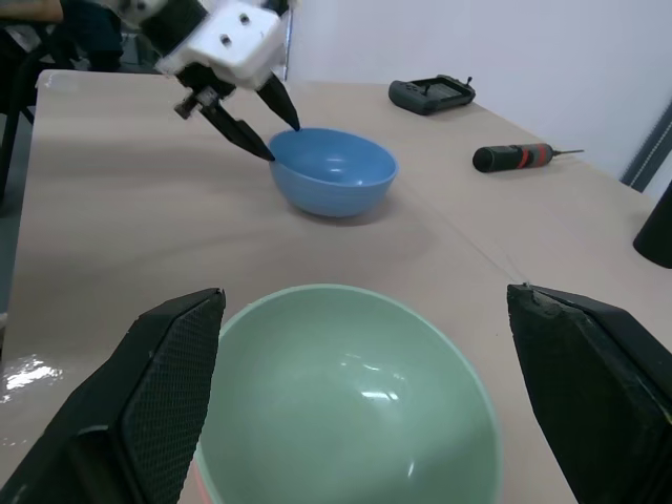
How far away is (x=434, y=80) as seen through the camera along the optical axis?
829 millimetres

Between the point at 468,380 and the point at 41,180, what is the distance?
0.401 m

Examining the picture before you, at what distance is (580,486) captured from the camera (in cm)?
7.0

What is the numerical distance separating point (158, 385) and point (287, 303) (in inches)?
6.15

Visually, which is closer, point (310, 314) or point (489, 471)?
point (489, 471)

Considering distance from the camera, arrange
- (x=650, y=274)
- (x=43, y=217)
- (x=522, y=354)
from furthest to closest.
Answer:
1. (x=650, y=274)
2. (x=43, y=217)
3. (x=522, y=354)

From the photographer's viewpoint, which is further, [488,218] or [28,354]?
[488,218]

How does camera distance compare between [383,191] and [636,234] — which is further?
[636,234]

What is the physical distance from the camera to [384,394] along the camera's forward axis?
0.246m

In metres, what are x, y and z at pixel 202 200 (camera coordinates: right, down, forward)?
(-0.120, -0.049, 0.393)

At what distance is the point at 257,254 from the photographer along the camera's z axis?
0.347 m

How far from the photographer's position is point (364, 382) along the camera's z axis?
250 millimetres

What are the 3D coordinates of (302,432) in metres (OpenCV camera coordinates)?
(-0.014, 0.100, 0.228)

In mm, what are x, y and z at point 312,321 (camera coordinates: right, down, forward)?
(-9, 40, 235)

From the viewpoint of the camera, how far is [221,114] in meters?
0.333

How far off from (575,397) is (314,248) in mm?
301

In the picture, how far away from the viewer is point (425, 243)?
15.97 inches

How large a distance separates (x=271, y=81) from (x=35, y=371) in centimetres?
26.9

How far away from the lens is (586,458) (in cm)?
6.9

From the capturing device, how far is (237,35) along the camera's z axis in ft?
0.851

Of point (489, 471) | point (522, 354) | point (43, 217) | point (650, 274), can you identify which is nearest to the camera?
point (522, 354)

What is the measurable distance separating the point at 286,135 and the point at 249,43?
16.6cm

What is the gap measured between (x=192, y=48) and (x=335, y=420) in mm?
246
